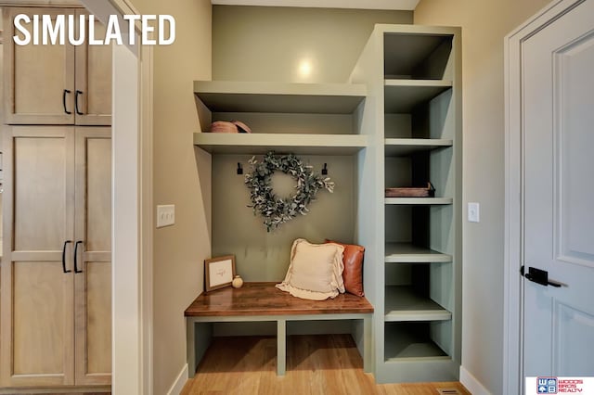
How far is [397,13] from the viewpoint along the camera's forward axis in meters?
2.46

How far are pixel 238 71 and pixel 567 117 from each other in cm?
230

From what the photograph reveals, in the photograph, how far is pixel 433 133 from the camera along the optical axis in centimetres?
204

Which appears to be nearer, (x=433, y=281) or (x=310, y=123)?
(x=433, y=281)

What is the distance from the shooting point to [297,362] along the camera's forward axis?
2.03m

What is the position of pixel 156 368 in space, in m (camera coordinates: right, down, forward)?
(-0.77, 0.93, 1.41)

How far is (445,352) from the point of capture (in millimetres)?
1878

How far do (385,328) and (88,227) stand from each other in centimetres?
238

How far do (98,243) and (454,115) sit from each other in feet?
8.24

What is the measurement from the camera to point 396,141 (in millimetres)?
1822

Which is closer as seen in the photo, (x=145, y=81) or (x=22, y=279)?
(x=145, y=81)

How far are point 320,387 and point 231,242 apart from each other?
1.32 m

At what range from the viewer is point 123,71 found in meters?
1.25

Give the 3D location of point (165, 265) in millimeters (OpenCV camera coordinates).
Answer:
(-766, 398, 1508)

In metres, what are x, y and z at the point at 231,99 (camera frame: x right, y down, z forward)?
(-0.53, -0.79, 2.09)

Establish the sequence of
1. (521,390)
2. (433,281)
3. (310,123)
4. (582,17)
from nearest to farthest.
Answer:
(582,17) → (521,390) → (433,281) → (310,123)

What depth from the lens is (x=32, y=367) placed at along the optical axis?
1664mm

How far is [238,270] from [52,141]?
163cm

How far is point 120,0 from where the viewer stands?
109 cm

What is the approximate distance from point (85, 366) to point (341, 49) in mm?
3161

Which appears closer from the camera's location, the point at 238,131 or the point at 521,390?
the point at 521,390

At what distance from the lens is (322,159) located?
7.93 ft

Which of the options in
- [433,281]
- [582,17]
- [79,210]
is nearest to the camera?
[582,17]
